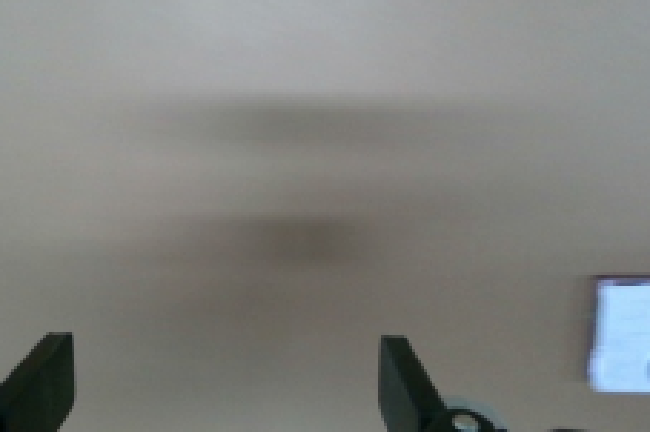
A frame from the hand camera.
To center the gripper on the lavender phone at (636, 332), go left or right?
Right.
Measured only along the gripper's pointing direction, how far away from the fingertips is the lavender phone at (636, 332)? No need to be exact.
Approx. 200mm.
